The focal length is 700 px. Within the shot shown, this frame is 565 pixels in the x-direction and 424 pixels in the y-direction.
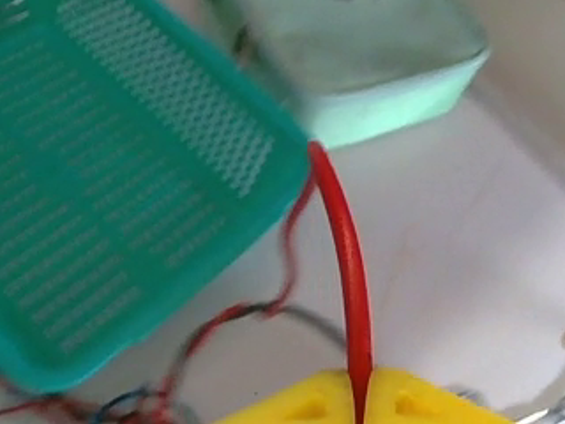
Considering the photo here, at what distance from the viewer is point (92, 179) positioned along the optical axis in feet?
1.96

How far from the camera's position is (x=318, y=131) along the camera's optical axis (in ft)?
2.04

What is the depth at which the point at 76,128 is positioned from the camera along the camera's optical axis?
617mm

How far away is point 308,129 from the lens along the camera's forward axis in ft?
2.00

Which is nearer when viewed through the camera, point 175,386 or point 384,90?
point 175,386

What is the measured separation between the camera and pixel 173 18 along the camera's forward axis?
563 millimetres

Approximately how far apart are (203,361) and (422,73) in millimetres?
310

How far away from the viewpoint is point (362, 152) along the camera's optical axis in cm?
67.1

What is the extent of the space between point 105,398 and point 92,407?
1.0cm

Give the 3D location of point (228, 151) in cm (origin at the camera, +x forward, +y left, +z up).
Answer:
(58.9, 4.4, 5.2)

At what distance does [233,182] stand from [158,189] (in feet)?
0.21

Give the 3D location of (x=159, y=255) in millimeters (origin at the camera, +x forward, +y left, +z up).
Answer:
(574, 97, -34)

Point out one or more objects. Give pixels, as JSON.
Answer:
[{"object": "red cable", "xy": [346, 249]}]

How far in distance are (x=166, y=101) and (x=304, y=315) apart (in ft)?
0.72

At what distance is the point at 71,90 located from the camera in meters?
0.63

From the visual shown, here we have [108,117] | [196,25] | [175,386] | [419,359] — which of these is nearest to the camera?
[175,386]

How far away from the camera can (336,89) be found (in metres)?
0.58

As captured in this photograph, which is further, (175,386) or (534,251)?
(534,251)
